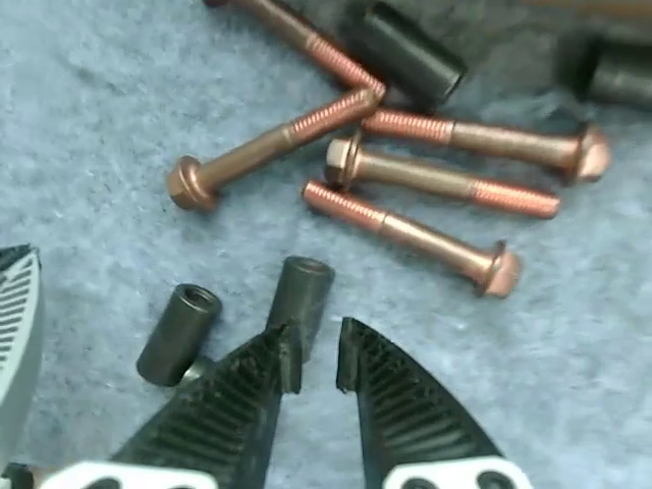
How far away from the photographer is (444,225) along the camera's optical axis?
6.13 inches

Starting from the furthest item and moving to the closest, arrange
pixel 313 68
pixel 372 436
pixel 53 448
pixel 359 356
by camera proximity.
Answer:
1. pixel 53 448
2. pixel 313 68
3. pixel 359 356
4. pixel 372 436

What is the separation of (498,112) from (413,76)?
0.03m

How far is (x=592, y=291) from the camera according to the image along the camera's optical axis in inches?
5.93

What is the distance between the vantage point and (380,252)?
160 mm

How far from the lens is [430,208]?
0.16 meters

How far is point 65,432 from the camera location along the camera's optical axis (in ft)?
0.62

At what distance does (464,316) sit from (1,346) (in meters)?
0.14

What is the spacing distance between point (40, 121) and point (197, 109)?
0.208ft

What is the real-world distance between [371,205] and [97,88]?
0.361 feet

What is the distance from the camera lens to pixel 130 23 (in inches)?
6.48

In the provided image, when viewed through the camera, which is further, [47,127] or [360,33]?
[47,127]

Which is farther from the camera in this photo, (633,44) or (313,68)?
(313,68)

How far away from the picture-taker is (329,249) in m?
0.16

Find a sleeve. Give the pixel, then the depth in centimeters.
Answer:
[301, 293], 15.3 centimeters

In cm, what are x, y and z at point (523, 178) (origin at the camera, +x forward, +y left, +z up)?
(15.0, -6.0, 2.2)

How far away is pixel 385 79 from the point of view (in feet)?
0.48

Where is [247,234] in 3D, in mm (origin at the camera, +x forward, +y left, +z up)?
(167, 33, 4)
